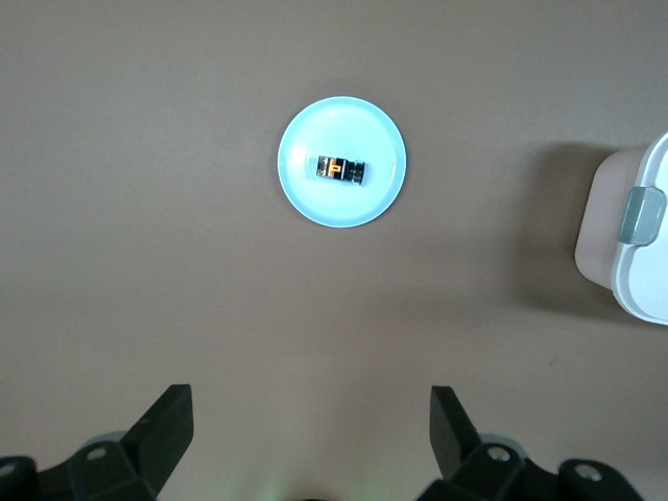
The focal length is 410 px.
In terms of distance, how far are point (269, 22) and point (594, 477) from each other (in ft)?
2.07

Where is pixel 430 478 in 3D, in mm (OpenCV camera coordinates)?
(158, 380, 682)

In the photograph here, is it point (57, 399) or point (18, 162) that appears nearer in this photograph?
point (18, 162)

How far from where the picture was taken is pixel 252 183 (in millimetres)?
609

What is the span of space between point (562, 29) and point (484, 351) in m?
0.48

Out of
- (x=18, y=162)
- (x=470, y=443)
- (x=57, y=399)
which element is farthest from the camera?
(x=57, y=399)

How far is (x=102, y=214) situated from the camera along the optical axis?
0.62 m

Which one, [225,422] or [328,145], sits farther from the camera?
[225,422]

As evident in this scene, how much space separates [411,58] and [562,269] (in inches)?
15.33

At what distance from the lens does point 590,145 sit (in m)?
0.59

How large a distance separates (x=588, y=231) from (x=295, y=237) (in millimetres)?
424

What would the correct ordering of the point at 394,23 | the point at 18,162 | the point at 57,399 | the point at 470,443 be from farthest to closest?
the point at 57,399 > the point at 18,162 > the point at 394,23 > the point at 470,443

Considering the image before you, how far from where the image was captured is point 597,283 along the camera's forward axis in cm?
57.4

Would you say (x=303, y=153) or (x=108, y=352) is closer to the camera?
(x=303, y=153)

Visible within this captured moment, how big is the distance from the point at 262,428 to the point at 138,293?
0.983 ft

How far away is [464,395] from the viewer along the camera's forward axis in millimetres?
656

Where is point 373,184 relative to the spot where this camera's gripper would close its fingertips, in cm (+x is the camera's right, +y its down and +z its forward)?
(6.3, -16.7, 43.5)

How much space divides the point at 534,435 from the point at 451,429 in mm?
665

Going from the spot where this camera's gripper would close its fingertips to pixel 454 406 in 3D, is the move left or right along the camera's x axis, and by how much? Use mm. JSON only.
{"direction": "right", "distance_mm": 49}

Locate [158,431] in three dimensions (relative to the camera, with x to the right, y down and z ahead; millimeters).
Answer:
(-54, 53, 122)

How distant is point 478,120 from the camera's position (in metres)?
0.59

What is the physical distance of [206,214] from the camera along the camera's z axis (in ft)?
2.03

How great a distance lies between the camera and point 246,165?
605 millimetres

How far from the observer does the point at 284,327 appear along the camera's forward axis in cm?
64.4

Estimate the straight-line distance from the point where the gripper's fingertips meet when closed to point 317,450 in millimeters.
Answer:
579

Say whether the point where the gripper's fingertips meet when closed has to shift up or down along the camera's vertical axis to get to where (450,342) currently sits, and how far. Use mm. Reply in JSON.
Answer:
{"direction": "down", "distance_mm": 78}

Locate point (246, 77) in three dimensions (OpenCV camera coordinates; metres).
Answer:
(-0.131, -0.257, 0.584)
